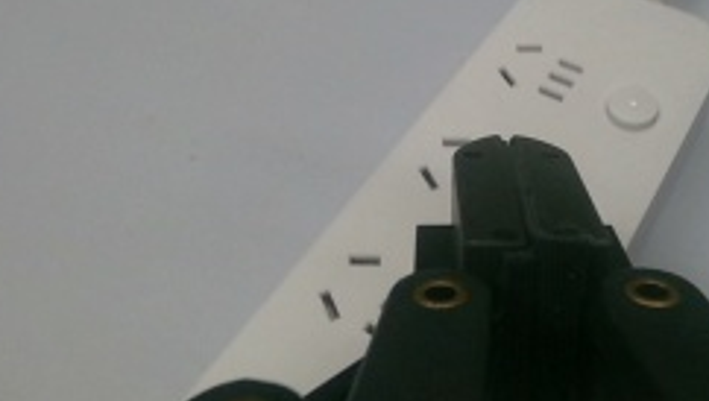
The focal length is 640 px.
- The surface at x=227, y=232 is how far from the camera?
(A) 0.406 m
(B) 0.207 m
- B
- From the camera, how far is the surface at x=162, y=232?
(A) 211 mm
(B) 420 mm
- A
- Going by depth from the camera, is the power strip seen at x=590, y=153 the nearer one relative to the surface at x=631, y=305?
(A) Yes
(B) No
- B
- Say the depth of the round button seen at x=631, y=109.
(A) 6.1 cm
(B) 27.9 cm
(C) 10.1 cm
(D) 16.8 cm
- D
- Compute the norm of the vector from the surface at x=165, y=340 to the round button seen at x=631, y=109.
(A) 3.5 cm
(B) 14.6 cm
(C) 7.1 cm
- B
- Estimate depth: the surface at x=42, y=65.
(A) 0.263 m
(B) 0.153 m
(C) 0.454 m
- A
